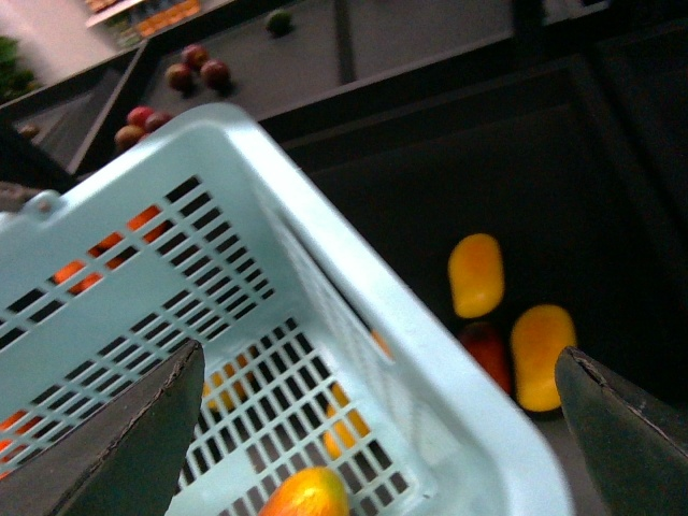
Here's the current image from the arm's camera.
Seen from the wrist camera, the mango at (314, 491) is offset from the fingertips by 0.029 metres to the left.
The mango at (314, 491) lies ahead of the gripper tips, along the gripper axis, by 0.105 metres.
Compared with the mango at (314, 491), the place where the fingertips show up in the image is higher.
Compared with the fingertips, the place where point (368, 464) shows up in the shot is lower.
